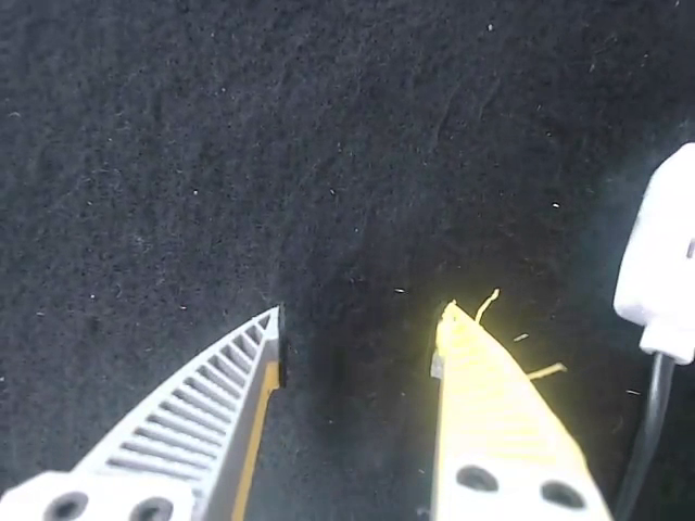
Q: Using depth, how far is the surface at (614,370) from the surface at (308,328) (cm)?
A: 8.9 centimeters
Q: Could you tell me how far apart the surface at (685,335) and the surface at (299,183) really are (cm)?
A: 11.2 centimeters
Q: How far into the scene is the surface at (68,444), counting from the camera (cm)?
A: 14.6 centimeters
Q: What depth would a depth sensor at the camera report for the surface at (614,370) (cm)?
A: 14.4 centimeters
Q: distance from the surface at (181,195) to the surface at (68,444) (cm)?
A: 8.0 centimeters
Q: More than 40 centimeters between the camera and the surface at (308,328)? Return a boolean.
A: False
